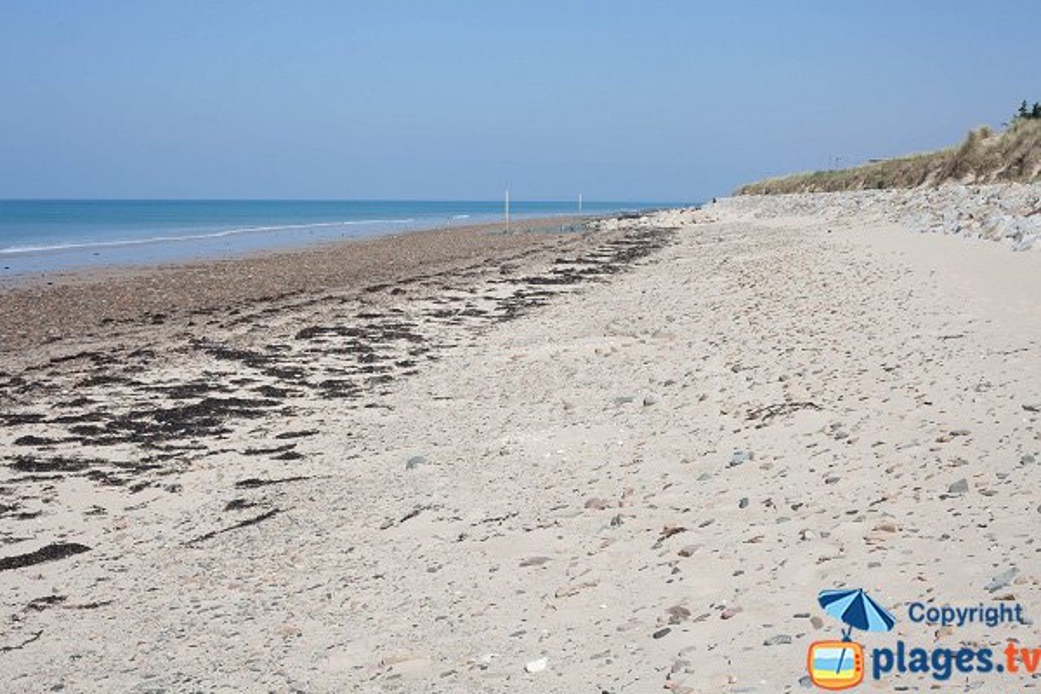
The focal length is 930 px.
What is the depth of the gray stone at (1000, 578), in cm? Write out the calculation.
Endpoints: (985, 588), (1019, 572)
Physical size ≈ 14.1 cm
Size in pixels = √((1019 - 985)² + (588 - 572)²) = 38 px
Depth = focal length × physical size / size in pixels = 930 × 14.1 / 38 = 345.1 cm
